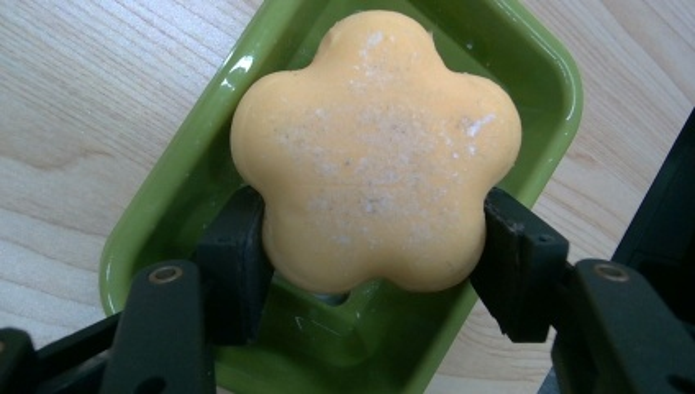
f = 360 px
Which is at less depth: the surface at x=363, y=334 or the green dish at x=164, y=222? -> green dish at x=164, y=222
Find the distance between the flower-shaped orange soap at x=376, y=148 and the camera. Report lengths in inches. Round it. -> 3
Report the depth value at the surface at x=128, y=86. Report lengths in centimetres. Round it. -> 11
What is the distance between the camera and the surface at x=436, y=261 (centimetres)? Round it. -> 8
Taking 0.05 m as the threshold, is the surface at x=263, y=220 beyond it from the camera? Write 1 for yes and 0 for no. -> 1
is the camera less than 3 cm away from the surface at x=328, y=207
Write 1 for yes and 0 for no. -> 0
